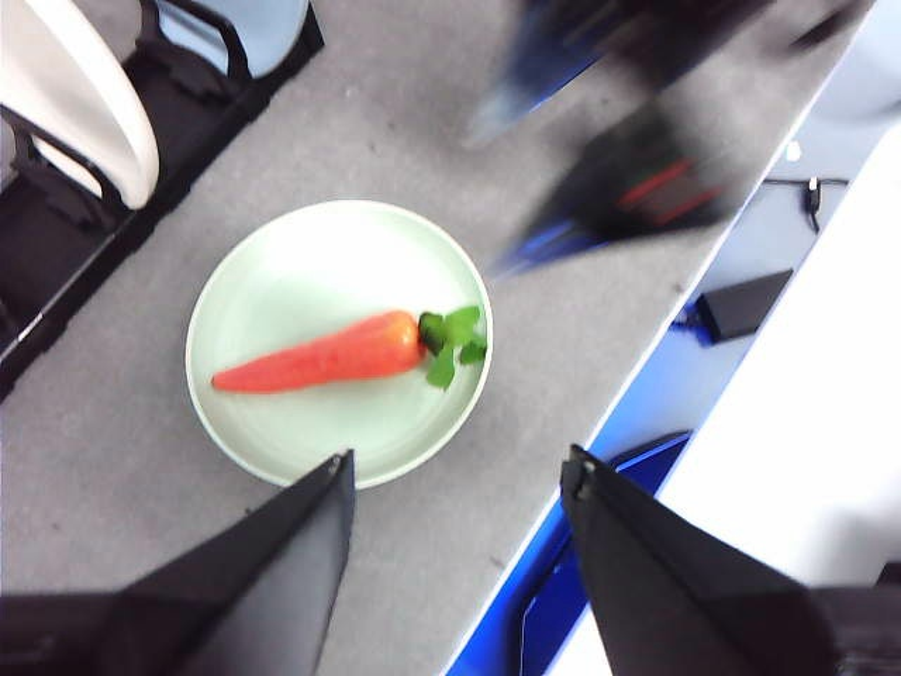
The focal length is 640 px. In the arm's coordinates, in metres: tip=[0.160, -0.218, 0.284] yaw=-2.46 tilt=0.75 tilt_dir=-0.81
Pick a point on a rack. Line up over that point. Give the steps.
Rack: pixel (42, 282)
Spot straight below the gripper: (497, 555)
Offset right in the picture ≈ -0.315 m
Offset up in the picture ≈ 0.185 m
Picture right, in the arm's axes = (cos(yaw), sin(yaw)) = (cos(-2.46), sin(-2.46)) = (-0.777, -0.630)
Picture up, in the arm's axes = (-sin(yaw), cos(yaw)) = (0.630, -0.777)
Move = offset right · picture right + offset up · picture up = -0.315 · (-0.777, -0.630) + 0.185 · (0.630, -0.777) = (0.361, 0.055) m
New position = tip + move = (0.160, -0.218) + (0.361, 0.055) = (0.521, -0.163) m
Length of the move = √(0.361² + 0.055²) = 0.365 m
Lined up to begin with (within 0.02 m)? 0.365 ≥ 0.02, so no
